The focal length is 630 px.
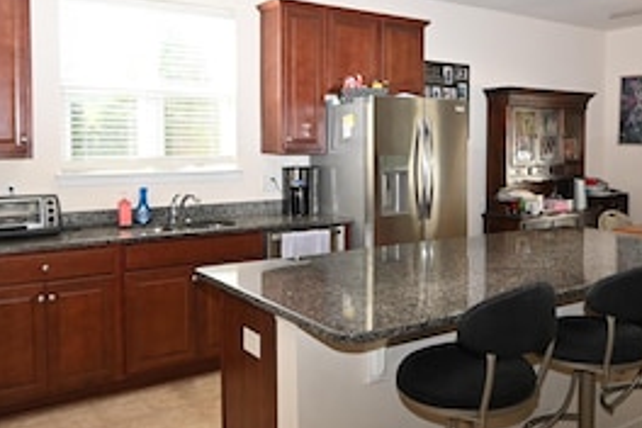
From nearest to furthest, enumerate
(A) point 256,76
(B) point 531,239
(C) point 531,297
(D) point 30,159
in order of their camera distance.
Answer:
(C) point 531,297, (B) point 531,239, (D) point 30,159, (A) point 256,76

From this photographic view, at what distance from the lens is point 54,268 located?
3.42 metres

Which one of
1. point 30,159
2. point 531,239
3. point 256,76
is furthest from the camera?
point 256,76

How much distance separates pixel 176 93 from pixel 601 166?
196 inches

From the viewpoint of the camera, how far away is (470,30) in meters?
5.83

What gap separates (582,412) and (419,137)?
8.20 feet

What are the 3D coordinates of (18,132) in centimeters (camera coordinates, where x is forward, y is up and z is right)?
(352, 47, -167)

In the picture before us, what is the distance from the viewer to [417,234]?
15.1 ft

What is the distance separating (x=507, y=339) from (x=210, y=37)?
11.2 ft

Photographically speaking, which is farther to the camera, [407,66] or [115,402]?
[407,66]

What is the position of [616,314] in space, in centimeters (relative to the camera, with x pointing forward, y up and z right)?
(212, -33, 100)

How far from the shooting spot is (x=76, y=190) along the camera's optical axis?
4065 millimetres

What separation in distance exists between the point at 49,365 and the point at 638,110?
6119 mm

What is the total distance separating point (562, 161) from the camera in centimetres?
645

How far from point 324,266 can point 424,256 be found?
0.48m

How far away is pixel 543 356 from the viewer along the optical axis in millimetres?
2045

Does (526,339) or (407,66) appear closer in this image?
(526,339)

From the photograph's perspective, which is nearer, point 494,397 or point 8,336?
point 494,397

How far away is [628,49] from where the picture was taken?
666 cm

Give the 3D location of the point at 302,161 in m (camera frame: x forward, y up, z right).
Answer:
(4.84, 0.42, -0.13)

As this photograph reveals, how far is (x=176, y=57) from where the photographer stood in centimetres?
436

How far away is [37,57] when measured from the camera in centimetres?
385

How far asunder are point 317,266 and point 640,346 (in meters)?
1.23
